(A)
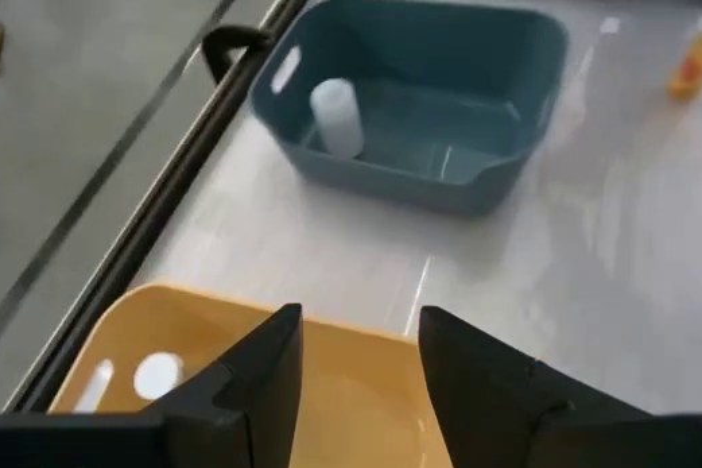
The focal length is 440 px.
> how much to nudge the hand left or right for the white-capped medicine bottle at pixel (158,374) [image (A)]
10.4 centimetres left
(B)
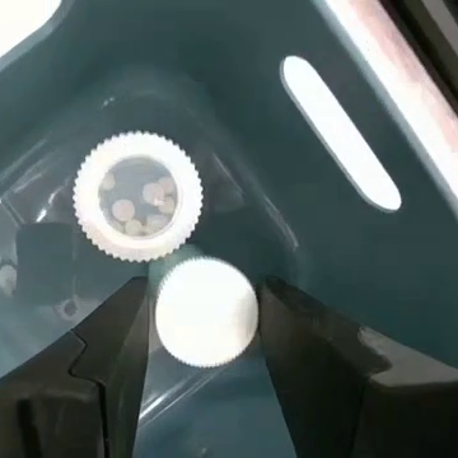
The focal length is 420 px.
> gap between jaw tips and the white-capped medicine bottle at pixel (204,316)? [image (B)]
1.8 centimetres
